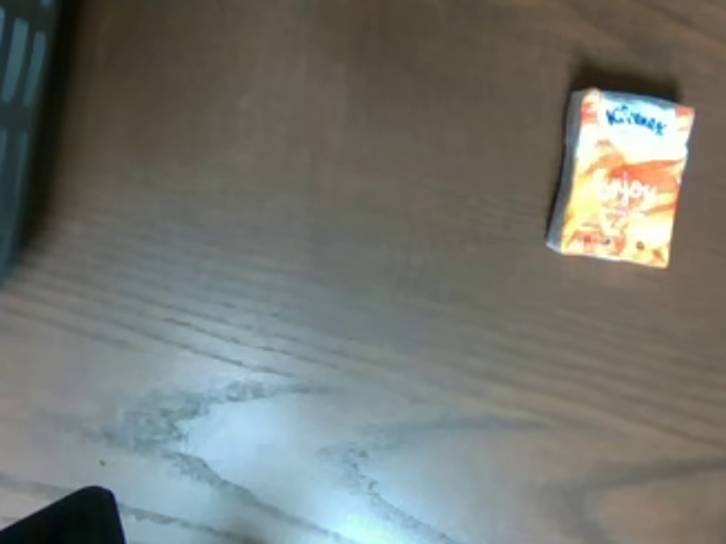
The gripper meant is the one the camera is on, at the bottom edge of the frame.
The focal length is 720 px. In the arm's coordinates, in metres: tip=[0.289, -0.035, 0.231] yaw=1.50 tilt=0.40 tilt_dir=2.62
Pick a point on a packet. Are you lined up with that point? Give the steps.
Packet: at (629, 129)
Spot straight below the gripper: (363, 298)
Offset right in the picture: about 0.112 m
Offset up in the picture: about 0.076 m
Picture right, in the arm's axes = (cos(yaw), sin(yaw)) = (cos(1.50), sin(1.50)) = (0.071, 0.997)
Picture up, in the arm's axes = (-sin(yaw), cos(yaw)) = (-0.997, 0.071)
Move = offset right * picture right + offset up * picture up = 0.112 * (0.071, 0.997) + 0.076 * (-0.997, 0.071) = (-0.068, 0.117) m
Goal = tip + move = (0.289, -0.035) + (-0.068, 0.117) = (0.221, 0.082) m
Length of the move = sqrt((-0.068)^2 + 0.117^2) = 0.135 m
Lined up (within 0.02 m)? 0.135 >= 0.02, so no
